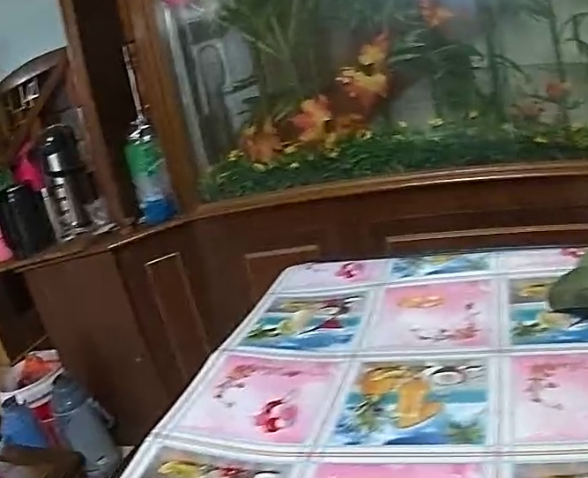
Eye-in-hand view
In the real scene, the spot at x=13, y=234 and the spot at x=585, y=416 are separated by 1.72 metres, point to point.
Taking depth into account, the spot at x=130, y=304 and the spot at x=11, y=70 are 3.98 metres apart.
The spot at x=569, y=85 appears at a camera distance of 1.25 metres.
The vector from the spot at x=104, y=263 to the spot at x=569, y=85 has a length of 1.36 metres.
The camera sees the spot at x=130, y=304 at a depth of 1.56 metres.
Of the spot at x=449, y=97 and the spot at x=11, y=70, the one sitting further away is the spot at x=11, y=70.
